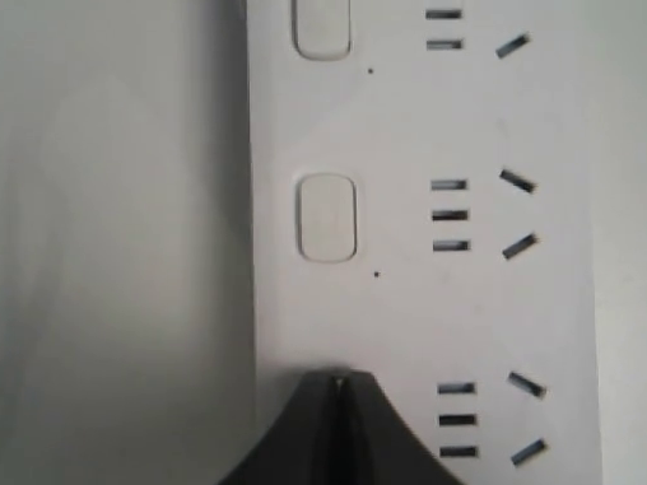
Q: In the end effector's frame, what displacement reaches the power strip at (x=432, y=307)? (Unit: mm)
A: Right: 21 millimeters, up: 22 millimeters and forward: 21 millimeters
